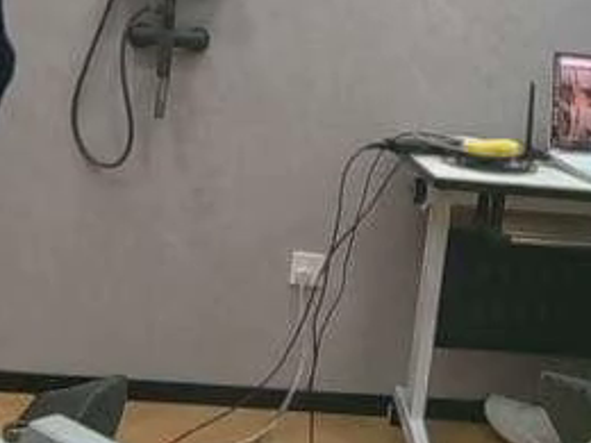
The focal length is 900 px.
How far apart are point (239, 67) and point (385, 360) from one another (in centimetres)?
84.6

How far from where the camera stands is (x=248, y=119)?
2.22m

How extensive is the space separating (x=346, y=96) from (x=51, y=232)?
0.81m

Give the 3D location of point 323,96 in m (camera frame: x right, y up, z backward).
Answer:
(0.071, 0.311, -2.217)

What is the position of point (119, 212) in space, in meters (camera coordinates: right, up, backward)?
(-0.441, 0.024, -2.248)

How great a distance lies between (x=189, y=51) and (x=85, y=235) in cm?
53.2

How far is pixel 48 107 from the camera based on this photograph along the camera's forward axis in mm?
2178

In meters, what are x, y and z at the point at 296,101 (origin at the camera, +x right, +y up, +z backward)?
(0.003, 0.299, -2.215)

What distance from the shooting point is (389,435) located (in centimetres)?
228.1

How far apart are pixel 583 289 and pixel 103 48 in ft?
4.24

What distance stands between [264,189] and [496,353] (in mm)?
761

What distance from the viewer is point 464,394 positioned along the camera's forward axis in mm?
2420

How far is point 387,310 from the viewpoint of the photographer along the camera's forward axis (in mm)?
2331

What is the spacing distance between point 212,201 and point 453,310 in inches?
25.59

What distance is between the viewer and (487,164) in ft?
6.23

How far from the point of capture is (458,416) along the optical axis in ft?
7.91

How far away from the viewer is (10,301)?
2.28 meters

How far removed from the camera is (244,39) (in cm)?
217.4
